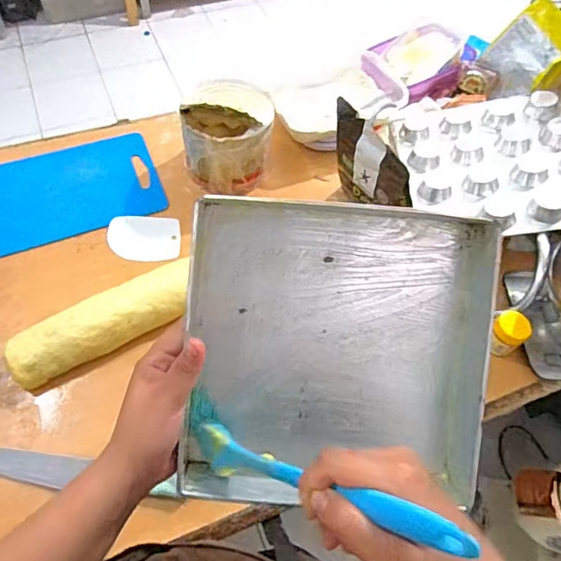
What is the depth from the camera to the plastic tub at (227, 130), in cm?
82.6
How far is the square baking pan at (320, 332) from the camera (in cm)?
37.9
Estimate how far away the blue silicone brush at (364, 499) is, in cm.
30.8
